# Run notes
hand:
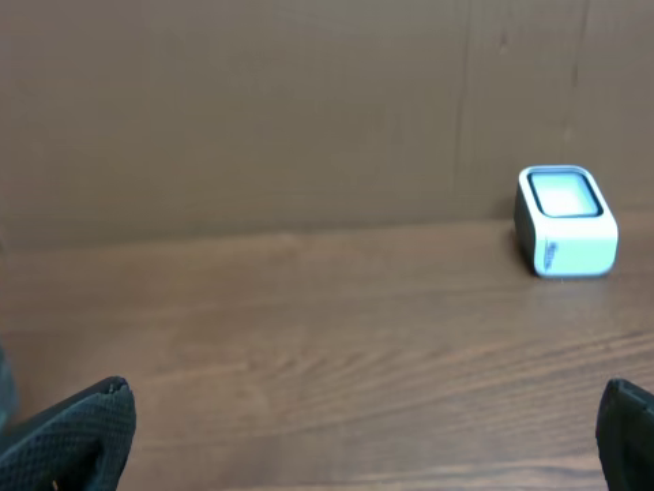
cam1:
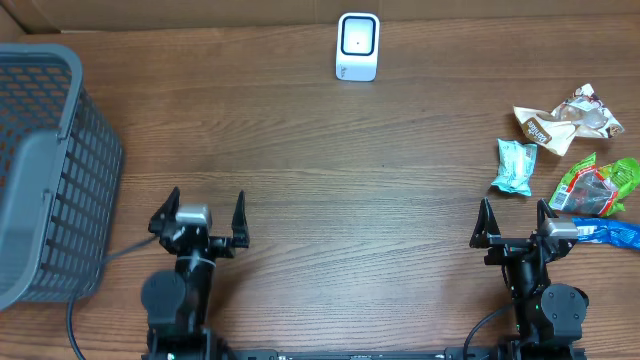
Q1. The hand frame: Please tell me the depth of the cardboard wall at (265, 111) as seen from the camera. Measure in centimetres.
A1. 56.1 cm

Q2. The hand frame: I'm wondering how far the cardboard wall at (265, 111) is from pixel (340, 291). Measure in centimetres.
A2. 24.8 cm

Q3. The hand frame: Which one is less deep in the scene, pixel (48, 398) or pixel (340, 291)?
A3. pixel (48, 398)

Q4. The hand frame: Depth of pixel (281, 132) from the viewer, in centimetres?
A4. 57.4 cm

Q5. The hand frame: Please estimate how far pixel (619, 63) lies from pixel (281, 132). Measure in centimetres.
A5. 43.5 cm

